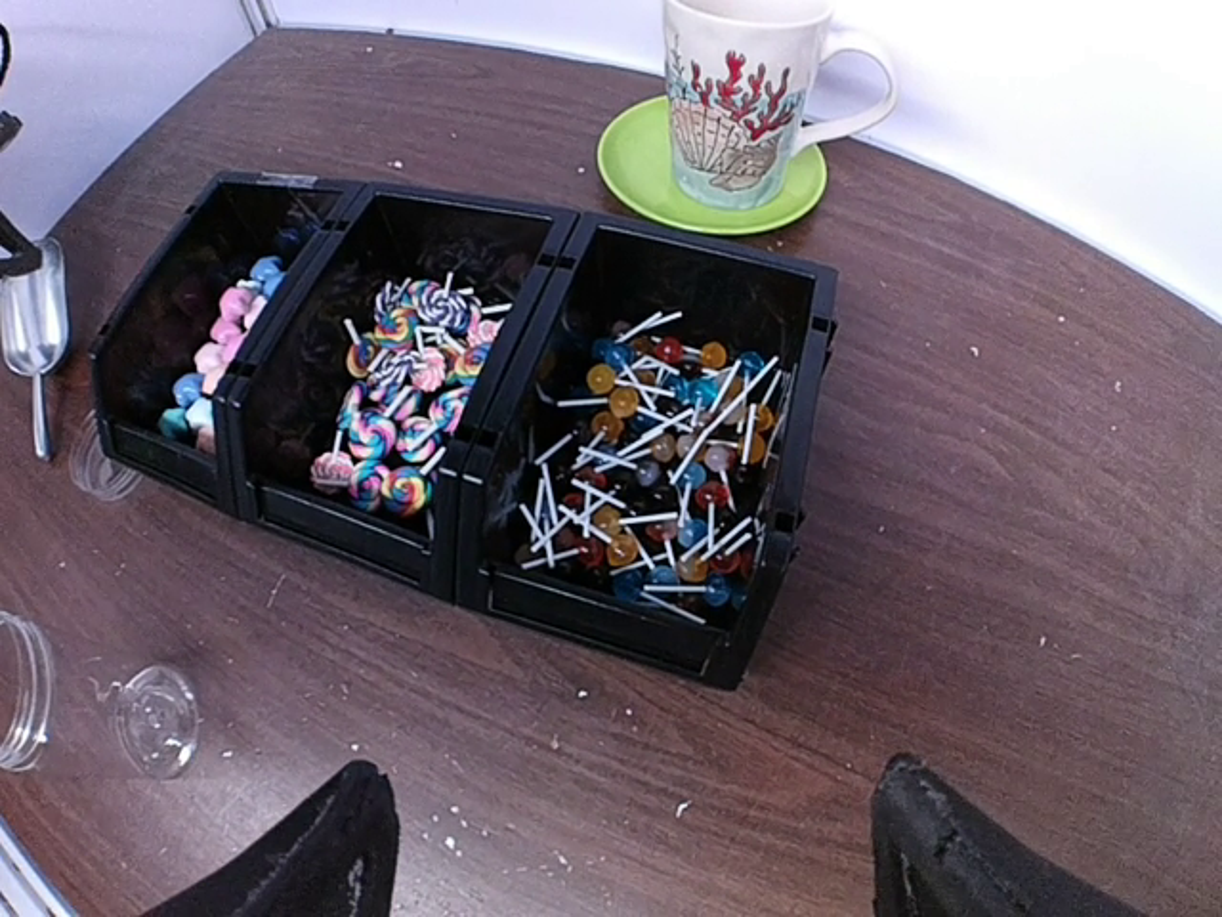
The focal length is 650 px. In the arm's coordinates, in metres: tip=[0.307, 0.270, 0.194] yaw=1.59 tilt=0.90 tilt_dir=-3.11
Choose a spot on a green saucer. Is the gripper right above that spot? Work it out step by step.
Green saucer: at (650, 180)
Going straight down, the gripper lands at: (639, 780)
Error right in the image ~ 0.017 m
Error up in the image ~ 0.351 m
Image right, in the arm's axes = (cos(yaw), sin(yaw)) = (cos(1.59), sin(1.59)) = (-0.019, 1.000)
Image up, in the arm's axes = (-sin(yaw), cos(yaw)) = (-1.000, -0.019)
Move = error right * image right + error up * image up = 0.017 * (-0.019, 1.000) + 0.351 * (-1.000, -0.019) = (-0.351, 0.010) m
New position = tip + move = (0.307, 0.270) + (-0.351, 0.010) = (-0.044, 0.280) m
Length of the move = sqrt((-0.351)**2 + 0.010**2) = 0.351 m
Lined up (within 0.02 m)? 0.351 >= 0.02, so no
